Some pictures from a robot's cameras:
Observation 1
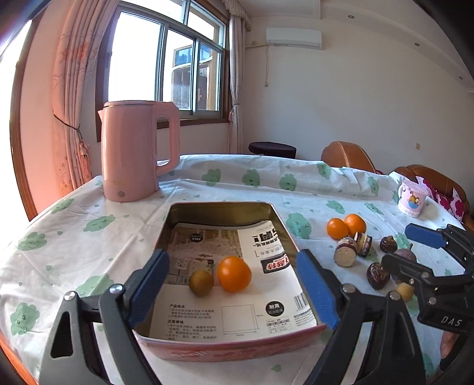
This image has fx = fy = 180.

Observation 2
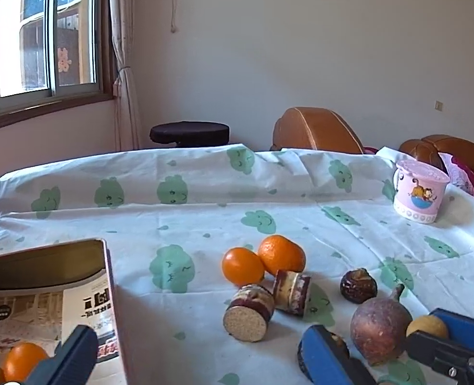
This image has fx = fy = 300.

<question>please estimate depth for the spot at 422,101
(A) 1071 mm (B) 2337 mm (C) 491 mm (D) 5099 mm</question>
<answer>(B) 2337 mm</answer>
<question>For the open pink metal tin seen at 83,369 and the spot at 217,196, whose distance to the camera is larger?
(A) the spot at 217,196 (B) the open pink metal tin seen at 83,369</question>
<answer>(A) the spot at 217,196</answer>
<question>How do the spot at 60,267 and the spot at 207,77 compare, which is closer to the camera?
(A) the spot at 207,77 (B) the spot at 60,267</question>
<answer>(B) the spot at 60,267</answer>
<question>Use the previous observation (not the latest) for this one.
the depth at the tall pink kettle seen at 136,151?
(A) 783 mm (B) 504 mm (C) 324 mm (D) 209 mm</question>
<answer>(C) 324 mm</answer>
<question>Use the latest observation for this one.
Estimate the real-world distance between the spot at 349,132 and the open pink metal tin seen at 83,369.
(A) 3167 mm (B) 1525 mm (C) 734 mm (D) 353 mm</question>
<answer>(B) 1525 mm</answer>
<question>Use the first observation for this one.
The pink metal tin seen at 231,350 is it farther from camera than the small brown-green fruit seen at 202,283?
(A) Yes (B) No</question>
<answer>(B) No</answer>
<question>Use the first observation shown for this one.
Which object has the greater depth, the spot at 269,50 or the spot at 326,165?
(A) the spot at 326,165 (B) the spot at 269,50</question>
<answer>(B) the spot at 269,50</answer>
